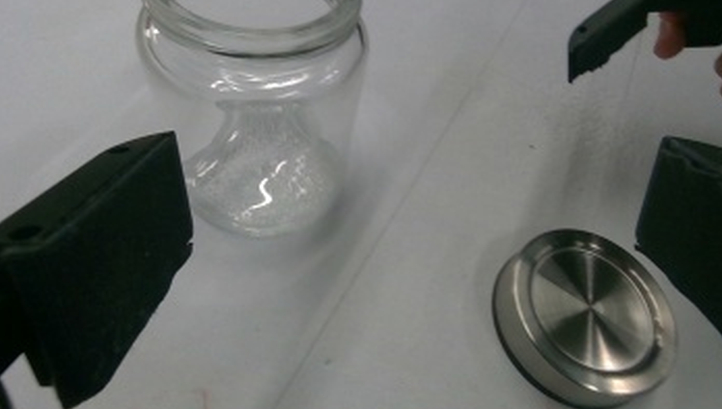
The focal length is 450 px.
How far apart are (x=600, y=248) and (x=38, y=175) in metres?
0.250

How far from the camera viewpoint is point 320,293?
0.619ft

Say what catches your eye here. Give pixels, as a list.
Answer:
- open clear glass jar (252, 98)

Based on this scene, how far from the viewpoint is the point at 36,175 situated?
202mm

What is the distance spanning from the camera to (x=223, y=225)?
200 millimetres

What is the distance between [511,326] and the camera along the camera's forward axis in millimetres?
180

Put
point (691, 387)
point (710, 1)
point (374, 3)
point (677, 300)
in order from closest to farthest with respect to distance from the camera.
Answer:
point (710, 1), point (691, 387), point (677, 300), point (374, 3)

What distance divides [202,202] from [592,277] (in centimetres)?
17.4

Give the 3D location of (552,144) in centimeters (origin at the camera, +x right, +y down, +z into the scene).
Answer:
(11.3, -3.5, 25.7)

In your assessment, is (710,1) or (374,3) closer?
(710,1)

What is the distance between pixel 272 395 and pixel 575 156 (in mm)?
205

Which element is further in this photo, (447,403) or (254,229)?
(254,229)

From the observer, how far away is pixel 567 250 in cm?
19.5

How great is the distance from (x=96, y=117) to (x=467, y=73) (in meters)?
0.209

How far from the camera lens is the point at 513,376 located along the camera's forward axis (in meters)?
0.180

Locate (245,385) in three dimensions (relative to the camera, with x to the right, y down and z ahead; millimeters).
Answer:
(-41, 65, 166)

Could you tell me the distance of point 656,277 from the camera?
21.4 centimetres

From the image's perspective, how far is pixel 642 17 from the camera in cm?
17.6
